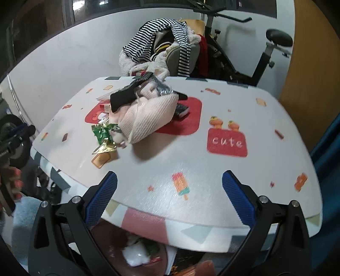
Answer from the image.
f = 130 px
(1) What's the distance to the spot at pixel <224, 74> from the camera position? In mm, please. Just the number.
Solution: 826
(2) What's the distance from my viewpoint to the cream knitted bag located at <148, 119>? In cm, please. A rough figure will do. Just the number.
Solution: 23
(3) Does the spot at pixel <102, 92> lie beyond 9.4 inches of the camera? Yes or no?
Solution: yes
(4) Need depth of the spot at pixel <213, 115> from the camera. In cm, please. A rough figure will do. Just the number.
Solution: 34
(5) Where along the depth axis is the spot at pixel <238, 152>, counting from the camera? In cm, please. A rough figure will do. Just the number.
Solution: 25
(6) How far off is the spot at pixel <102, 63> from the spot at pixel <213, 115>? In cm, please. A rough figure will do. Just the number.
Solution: 110
